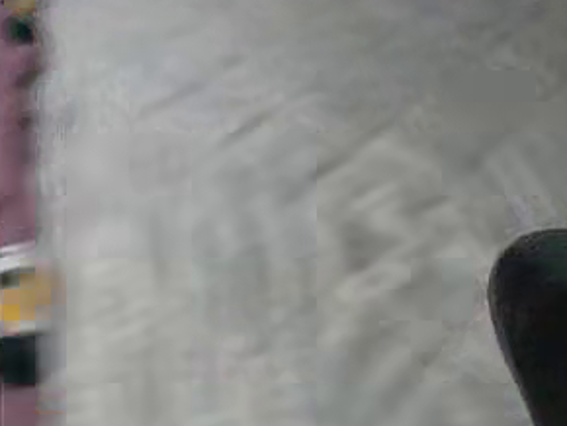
<question>How much further from the camera does pixel (141, 28) appear to be than pixel (413, 165)?</question>
<answer>Around 17.1cm deeper.</answer>
<question>Not the pixel distance, the real one: how far is pixel (233, 57) from pixel (468, 77)?</question>
<answer>Just about 25.7cm.</answer>
<question>How far from the camera would you say pixel (243, 425) is?</question>
<answer>Roughly 50.5cm.</answer>
<question>In three-dimensional space, how far apart are pixel (532, 12) and pixel (243, 425)?</question>
<answer>Estimated: 74.3cm.</answer>
<question>Next, the distance between pixel (104, 380) and pixel (141, 28).</question>
<answer>roughly 52.0cm</answer>
<question>depth of pixel (104, 380)</question>
<answer>Depth: 52.0cm.</answer>
<question>Depth-wise, which is further back, pixel (532, 12) or pixel (233, 57)?</question>
<answer>Pixel (532, 12), by depth.</answer>
